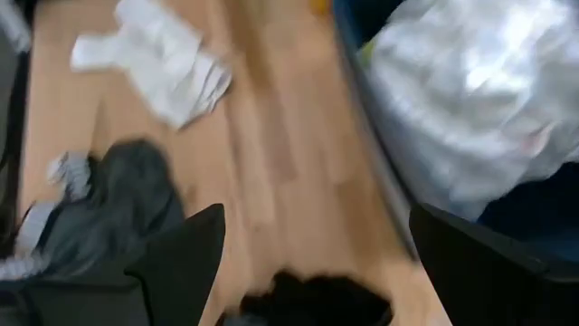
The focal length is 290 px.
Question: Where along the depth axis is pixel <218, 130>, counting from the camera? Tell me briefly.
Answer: The estimated depth of pixel <218, 130> from the camera is 44.0 cm.

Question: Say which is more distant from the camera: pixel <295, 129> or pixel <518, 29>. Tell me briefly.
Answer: Comparing pixel <295, 129> with pixel <518, 29>, the object at greater depth is pixel <295, 129>.

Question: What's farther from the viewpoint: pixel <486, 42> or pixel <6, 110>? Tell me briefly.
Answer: Of the two, pixel <486, 42> and pixel <6, 110>, the farther is pixel <6, 110>.

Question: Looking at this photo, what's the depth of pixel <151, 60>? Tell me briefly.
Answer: Looking through the camera, pixel <151, 60> is about 45.4 cm away.

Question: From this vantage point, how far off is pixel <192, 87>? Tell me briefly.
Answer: Pixel <192, 87> is at a depth of 44.4 cm.

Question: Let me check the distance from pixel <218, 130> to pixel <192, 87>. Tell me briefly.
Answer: A straight line from pixel <218, 130> to pixel <192, 87> would be 7.8 cm long.

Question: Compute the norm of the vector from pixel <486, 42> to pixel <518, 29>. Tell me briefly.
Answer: As the crow flies, pixel <486, 42> to pixel <518, 29> is 2.8 cm.

